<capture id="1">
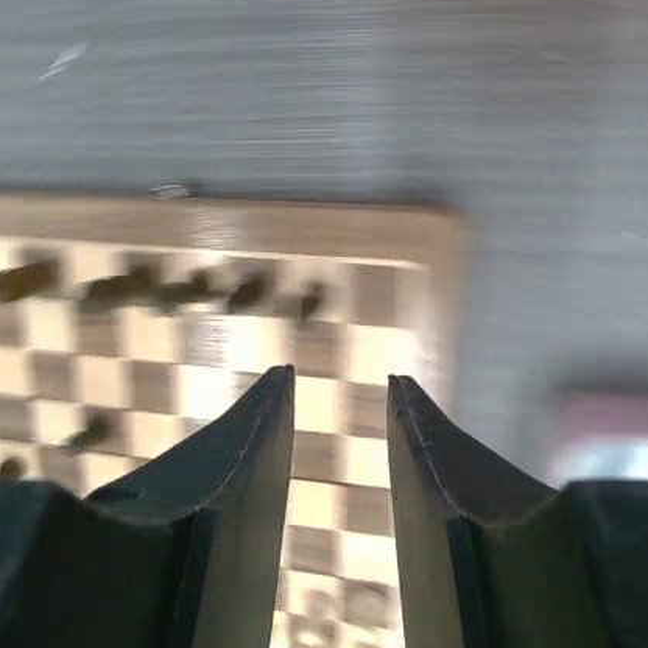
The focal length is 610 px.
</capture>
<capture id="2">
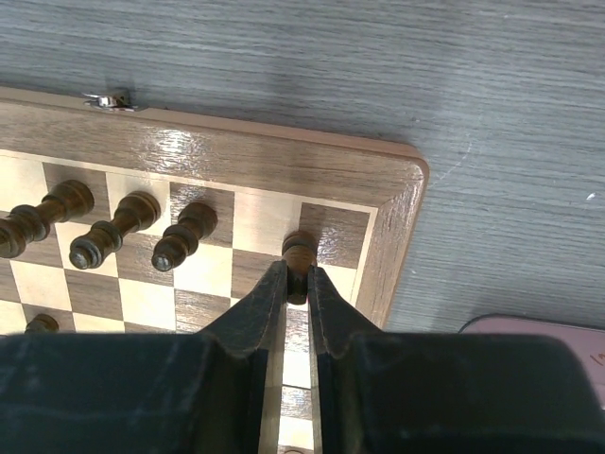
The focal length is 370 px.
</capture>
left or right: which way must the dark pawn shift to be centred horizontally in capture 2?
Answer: Right
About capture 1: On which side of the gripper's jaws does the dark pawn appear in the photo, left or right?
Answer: Left
